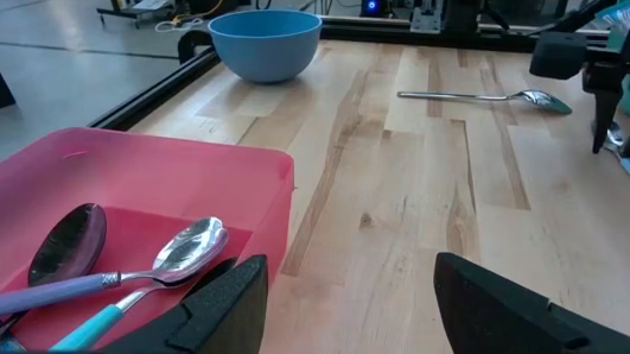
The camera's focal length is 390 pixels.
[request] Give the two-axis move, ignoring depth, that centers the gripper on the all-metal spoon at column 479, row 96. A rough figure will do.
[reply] Right 195 millimeters, then up 15 millimeters.
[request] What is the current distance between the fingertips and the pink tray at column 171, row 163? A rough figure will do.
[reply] 205 millimeters.
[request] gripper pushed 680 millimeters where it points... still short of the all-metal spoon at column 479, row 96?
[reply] No.
